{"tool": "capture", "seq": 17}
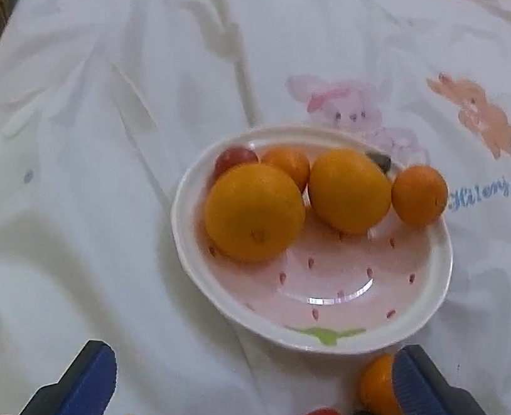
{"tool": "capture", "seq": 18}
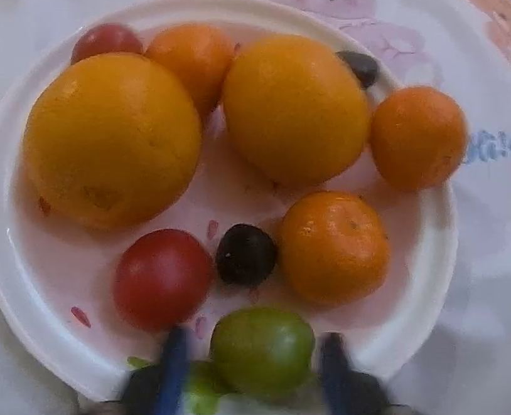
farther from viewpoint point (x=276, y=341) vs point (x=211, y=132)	Point (x=211, y=132)
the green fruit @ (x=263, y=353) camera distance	10.4 cm
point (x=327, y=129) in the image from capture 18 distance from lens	13.6 cm
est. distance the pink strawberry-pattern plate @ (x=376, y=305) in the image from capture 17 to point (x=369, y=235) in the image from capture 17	6.2 cm
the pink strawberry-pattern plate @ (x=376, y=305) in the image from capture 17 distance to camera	24.2 cm
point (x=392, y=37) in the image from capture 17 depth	46.3 cm
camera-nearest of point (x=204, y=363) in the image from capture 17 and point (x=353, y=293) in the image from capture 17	Point (x=204, y=363) in the image from capture 17
